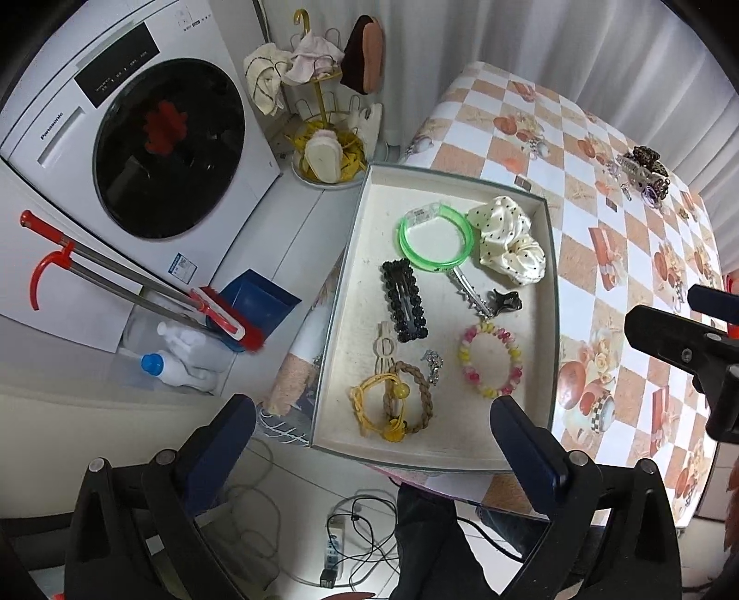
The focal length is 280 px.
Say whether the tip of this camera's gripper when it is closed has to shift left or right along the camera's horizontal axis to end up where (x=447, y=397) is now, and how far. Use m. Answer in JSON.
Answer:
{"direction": "right", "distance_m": 0.069}

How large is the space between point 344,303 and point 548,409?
0.724 ft

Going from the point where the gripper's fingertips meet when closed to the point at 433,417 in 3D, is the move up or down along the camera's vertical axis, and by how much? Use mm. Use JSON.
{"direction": "down", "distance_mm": 59}

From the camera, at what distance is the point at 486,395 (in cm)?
24.7

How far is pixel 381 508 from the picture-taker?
0.705m

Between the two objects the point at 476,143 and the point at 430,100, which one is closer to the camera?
the point at 476,143

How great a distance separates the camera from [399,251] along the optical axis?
0.944ft

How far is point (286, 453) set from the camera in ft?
2.512

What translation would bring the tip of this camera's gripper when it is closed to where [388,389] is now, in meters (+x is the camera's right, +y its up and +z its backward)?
(0.014, -0.032, -0.121)

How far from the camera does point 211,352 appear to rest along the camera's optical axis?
73.0 cm

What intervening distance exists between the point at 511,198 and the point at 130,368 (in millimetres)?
907

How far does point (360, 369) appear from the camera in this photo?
0.850 feet

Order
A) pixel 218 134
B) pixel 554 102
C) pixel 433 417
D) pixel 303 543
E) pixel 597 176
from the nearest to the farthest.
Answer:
pixel 433 417
pixel 597 176
pixel 554 102
pixel 218 134
pixel 303 543

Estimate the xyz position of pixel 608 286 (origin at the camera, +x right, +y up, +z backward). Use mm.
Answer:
(304, 37, -274)

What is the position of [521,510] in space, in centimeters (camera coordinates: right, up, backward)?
(15.3, -20.2, -21.3)

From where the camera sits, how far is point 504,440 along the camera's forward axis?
9.2 centimetres

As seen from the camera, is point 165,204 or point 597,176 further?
point 165,204

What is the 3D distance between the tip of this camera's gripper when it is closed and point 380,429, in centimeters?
13.2

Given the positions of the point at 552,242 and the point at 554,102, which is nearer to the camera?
the point at 552,242

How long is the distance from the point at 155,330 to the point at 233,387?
31.3 cm

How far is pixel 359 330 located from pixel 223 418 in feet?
0.626

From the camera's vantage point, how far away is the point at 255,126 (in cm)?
72.8

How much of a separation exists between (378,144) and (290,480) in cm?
123.5

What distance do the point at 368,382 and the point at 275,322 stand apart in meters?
0.689

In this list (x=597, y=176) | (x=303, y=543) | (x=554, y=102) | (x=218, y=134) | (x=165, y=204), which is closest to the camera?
(x=597, y=176)

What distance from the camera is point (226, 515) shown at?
0.699 meters

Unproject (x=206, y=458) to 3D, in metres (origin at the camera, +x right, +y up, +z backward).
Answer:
(-0.049, -0.042, -0.066)
